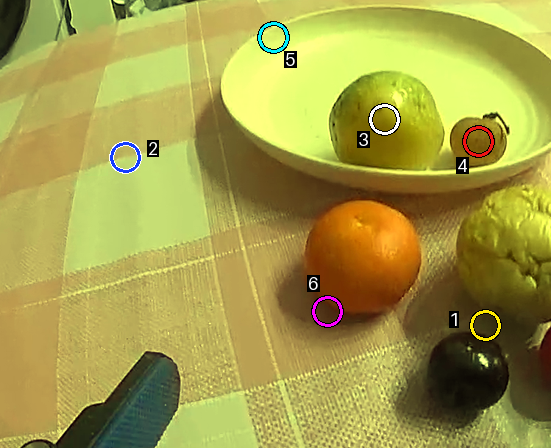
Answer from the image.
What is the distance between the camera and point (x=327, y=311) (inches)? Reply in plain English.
Maybe 7.0 inches.
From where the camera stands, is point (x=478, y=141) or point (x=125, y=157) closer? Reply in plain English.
Point (x=478, y=141) is in front.
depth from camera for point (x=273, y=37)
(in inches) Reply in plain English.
It's about 12.2 inches away.
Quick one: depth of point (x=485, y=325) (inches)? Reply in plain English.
Around 6.3 inches.
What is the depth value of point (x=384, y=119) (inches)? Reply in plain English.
It's roughly 7.2 inches from the lens.
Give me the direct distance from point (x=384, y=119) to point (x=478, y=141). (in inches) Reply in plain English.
It comes to 2.2 inches.
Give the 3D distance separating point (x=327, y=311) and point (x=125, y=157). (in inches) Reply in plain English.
Roughly 6.6 inches.
